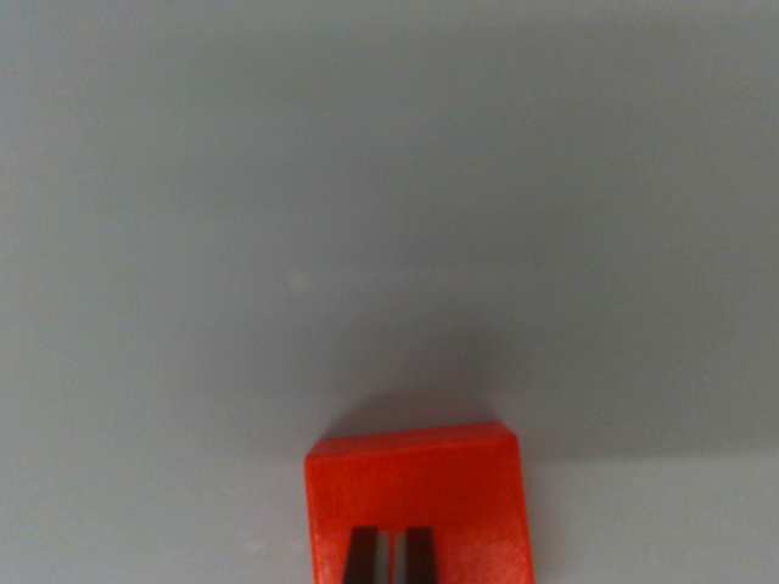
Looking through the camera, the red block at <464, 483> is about 15.0 centimeters away.
